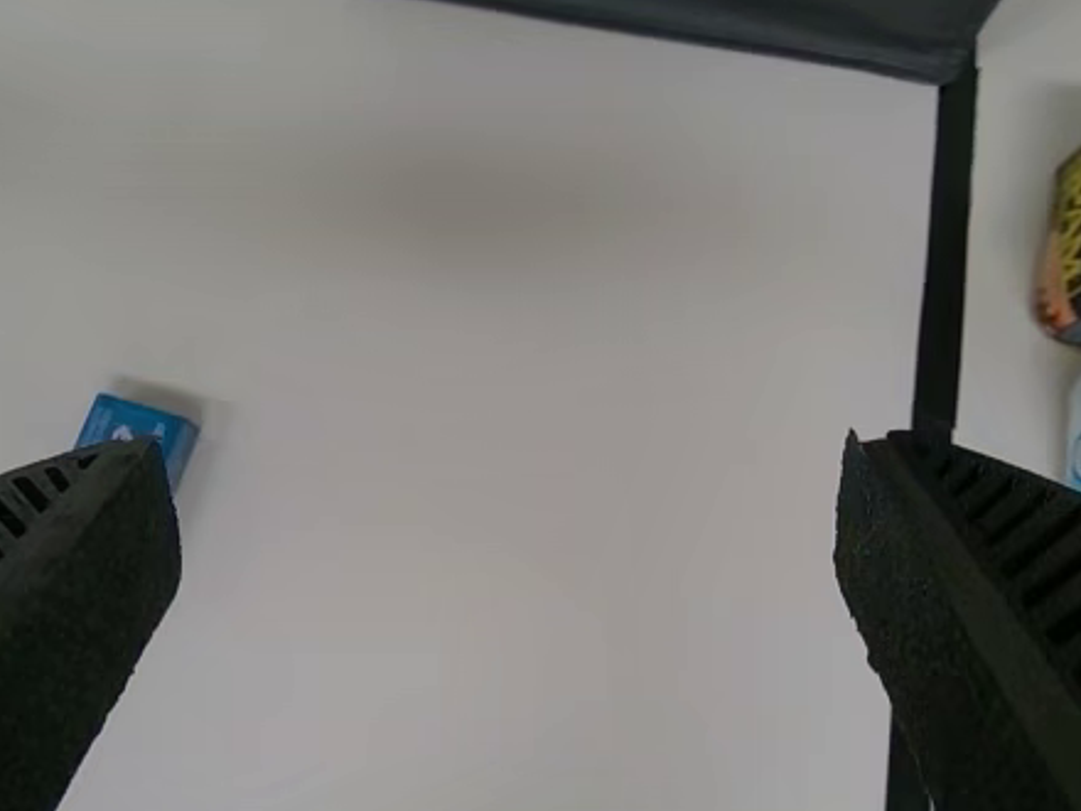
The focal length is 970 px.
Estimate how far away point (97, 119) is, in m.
0.436
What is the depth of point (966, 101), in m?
0.458
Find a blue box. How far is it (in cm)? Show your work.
Location: (119, 419)
Edge pixels: (88, 413), (187, 456)
Apparent size = sqrt((187 - 88)^2 + (456 - 413)^2) = 108 px
True size: about 4.2 cm
Depth = focal length * true size / apparent size = 970 * 4.2 / 108 = 37.7 cm
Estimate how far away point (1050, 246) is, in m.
0.422
